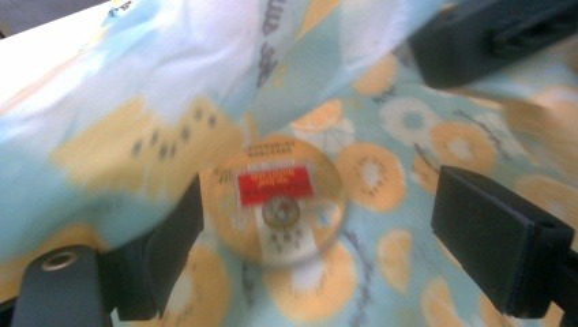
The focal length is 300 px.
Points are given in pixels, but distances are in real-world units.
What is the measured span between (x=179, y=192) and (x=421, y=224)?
14.1 cm

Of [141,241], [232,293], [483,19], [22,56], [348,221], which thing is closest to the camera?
[141,241]

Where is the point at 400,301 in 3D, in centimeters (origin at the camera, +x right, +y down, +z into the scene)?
(5.5, 6.8, 14.6)

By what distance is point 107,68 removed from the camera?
0.07 metres

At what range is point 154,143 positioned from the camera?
66 millimetres

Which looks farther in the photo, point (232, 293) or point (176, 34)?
point (232, 293)

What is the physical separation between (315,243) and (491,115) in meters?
0.17

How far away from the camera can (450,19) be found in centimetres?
9.5

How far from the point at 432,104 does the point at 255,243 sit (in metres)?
0.16

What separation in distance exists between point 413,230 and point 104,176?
6.03 inches

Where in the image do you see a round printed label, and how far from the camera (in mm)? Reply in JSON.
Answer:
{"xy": [276, 198], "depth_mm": 166}

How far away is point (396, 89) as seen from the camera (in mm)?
223

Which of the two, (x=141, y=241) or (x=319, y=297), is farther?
(x=319, y=297)

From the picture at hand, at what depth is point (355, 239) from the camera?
0.16 meters

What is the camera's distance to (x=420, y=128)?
0.20 m

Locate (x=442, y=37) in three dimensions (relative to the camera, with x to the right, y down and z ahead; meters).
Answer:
(0.050, -0.041, 0.095)

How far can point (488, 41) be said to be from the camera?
0.302 ft

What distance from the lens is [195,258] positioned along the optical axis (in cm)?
14.3
